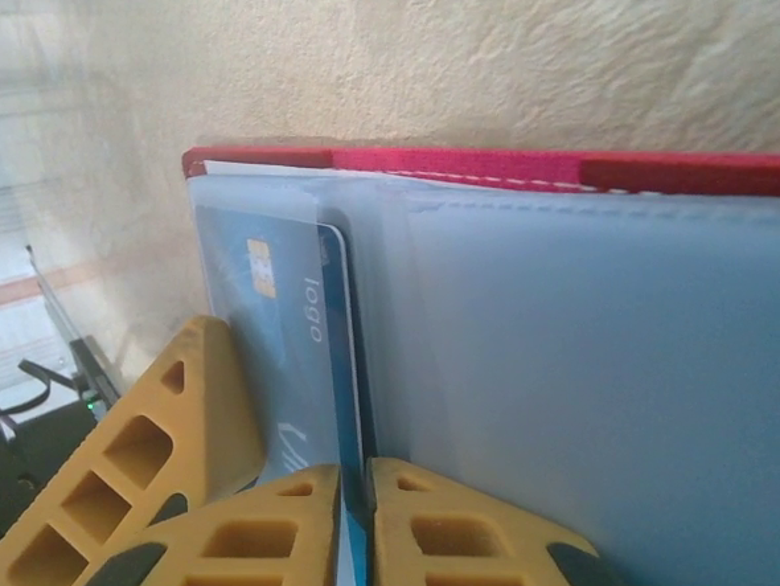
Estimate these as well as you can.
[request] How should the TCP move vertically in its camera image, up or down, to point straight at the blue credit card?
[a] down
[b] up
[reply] b
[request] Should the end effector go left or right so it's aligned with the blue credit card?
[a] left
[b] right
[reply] a
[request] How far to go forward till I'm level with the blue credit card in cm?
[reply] 1.5cm
